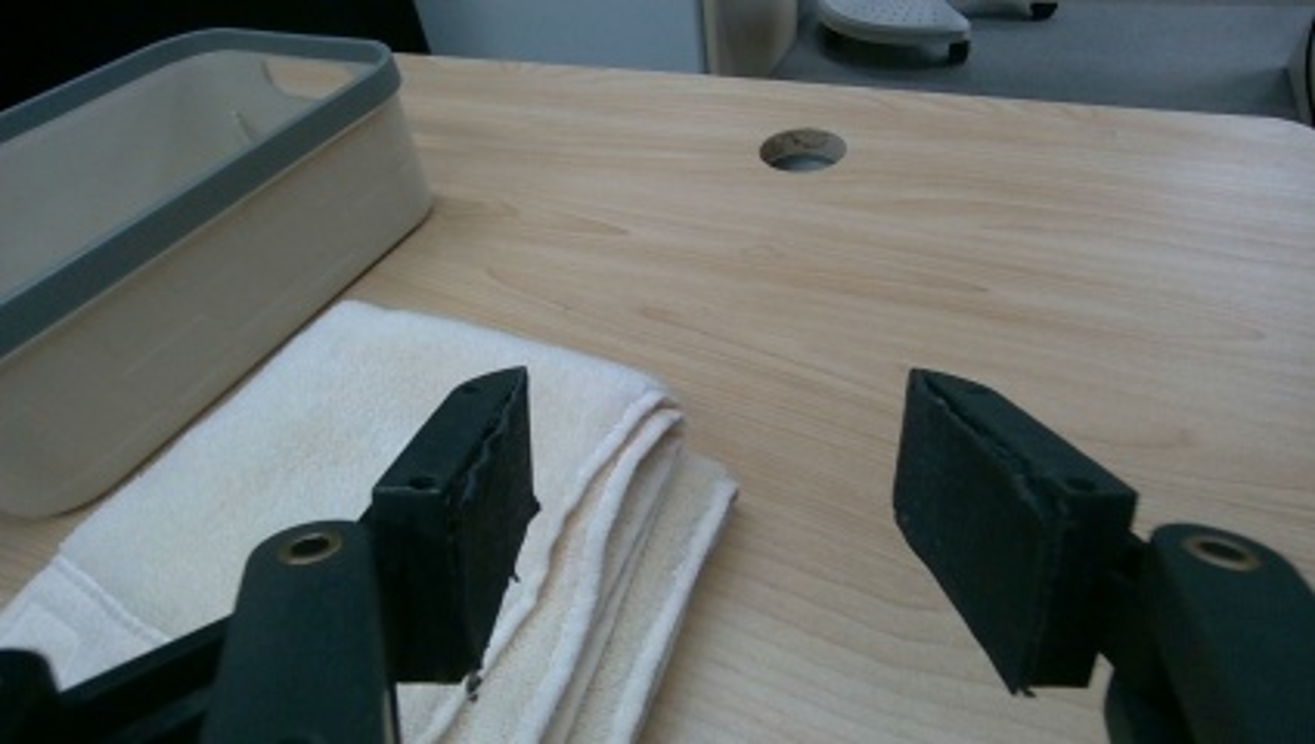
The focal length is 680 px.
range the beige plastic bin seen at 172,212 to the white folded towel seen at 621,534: 22.0 cm
